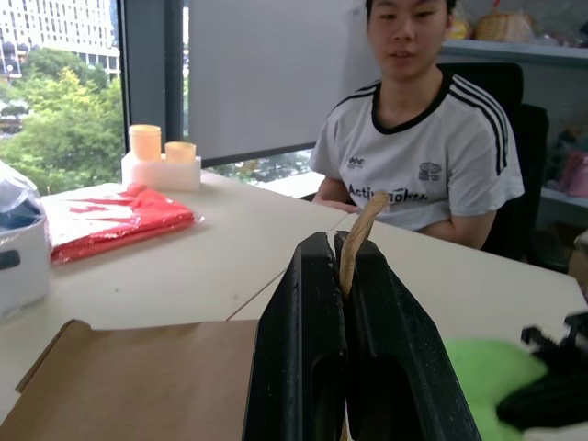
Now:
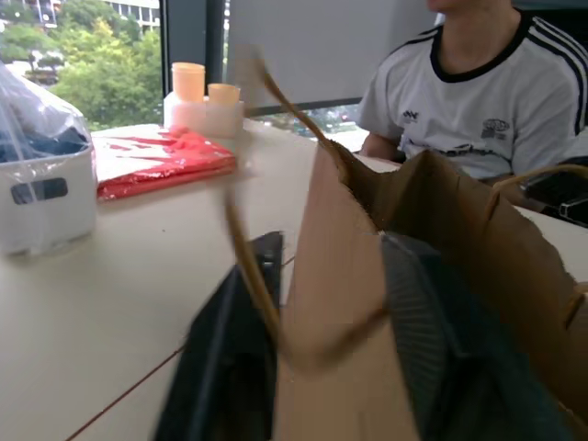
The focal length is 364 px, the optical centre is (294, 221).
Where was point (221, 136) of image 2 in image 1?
[179, 190]
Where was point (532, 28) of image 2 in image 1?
[452, 85]
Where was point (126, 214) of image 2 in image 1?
[80, 275]
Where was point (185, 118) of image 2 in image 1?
[142, 175]
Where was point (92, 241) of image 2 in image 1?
[45, 305]
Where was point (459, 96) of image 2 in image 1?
[397, 144]
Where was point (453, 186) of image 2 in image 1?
hidden
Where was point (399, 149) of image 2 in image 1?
[348, 192]
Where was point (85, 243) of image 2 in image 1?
[38, 309]
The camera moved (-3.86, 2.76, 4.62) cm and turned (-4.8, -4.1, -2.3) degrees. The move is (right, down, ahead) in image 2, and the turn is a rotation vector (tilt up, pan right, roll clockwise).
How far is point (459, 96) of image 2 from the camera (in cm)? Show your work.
Match in image 1: (397, 144)
Lens distortion: small
With the camera's turn undone = (397, 144) rotated by (4.8, 4.1, 2.3) degrees = (432, 114)
Disparity in x = 432 - 459 = -27 px
Pixels from centre = 432 - 294 = 138 px
Depth = (focal length · move right - pixels from centre · move ahead) / disparity = (364 · (-3.86) - 138 · 4.62) / (-27) = (-1405.04 - 637.56) / (-27) = -2042.6 / (-27) = 75.7 cm
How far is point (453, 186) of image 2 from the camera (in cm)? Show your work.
Match in image 1: hidden, so can't triangulate
Depth ≈ 20.9 cm
